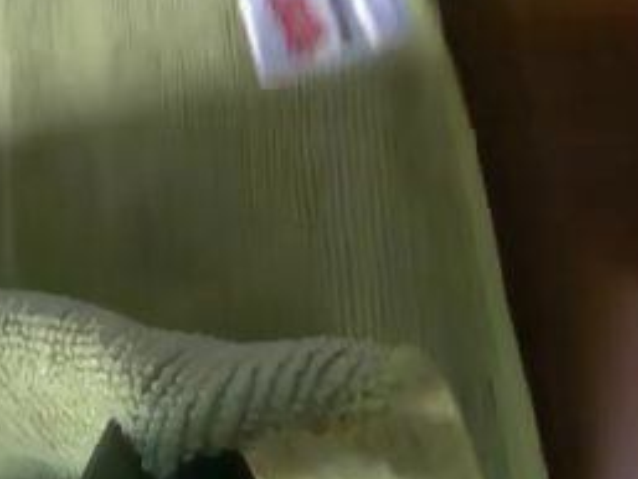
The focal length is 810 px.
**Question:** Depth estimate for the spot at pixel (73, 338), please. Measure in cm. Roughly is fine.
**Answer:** 10cm

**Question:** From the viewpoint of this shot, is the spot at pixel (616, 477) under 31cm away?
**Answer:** Yes

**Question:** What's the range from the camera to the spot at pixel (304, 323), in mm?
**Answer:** 160mm

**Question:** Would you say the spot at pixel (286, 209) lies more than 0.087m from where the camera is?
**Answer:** Yes

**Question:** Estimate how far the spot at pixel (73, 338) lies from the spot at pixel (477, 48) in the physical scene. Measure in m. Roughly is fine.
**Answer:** 0.09m

